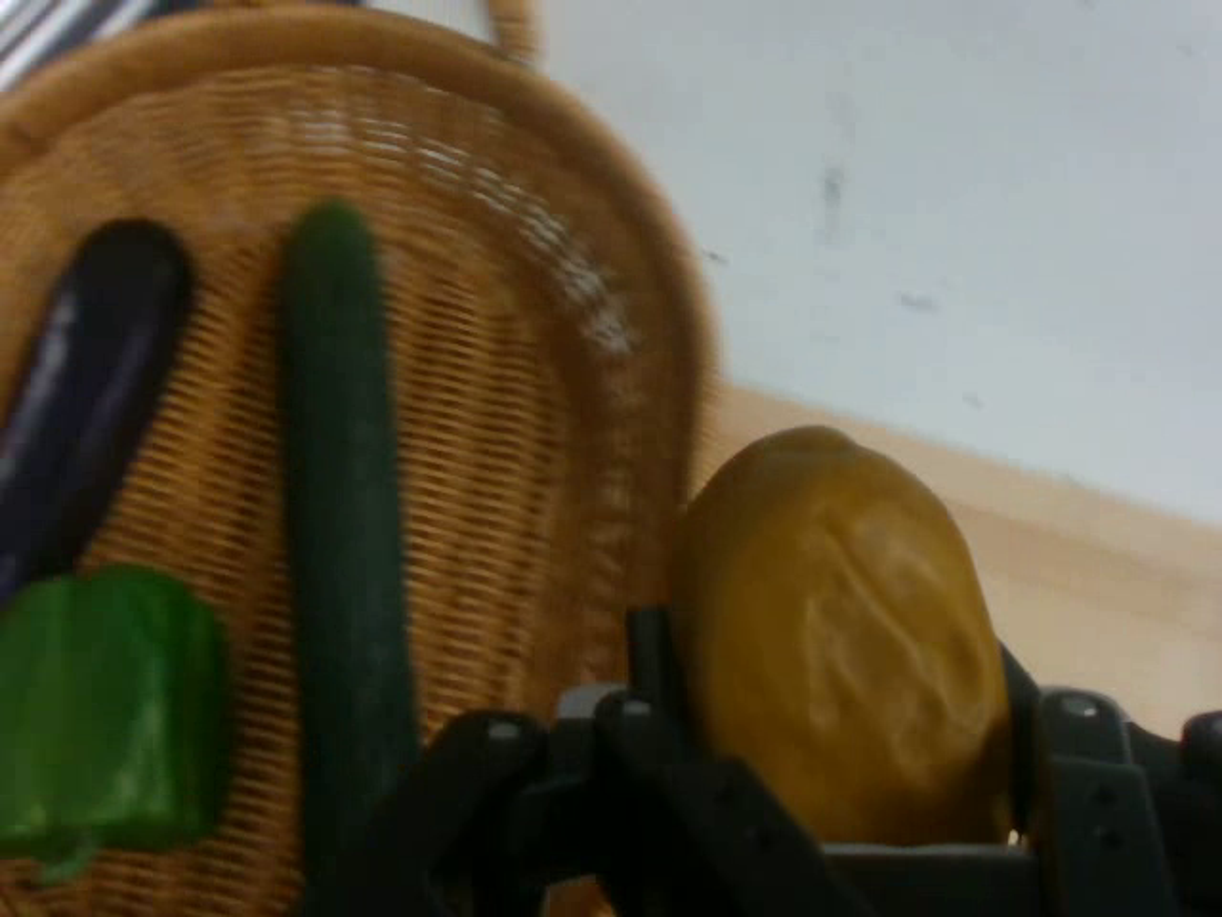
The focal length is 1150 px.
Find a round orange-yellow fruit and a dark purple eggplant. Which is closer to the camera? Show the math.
Round orange-yellow fruit: at (841, 633), depth: about 14.5 cm
Dark purple eggplant: at (86, 392), depth: about 38.1 cm
Depths: 14.5 < 38.1
Closer: round orange-yellow fruit
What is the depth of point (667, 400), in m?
0.387
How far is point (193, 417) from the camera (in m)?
0.407
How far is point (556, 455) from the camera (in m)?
0.415
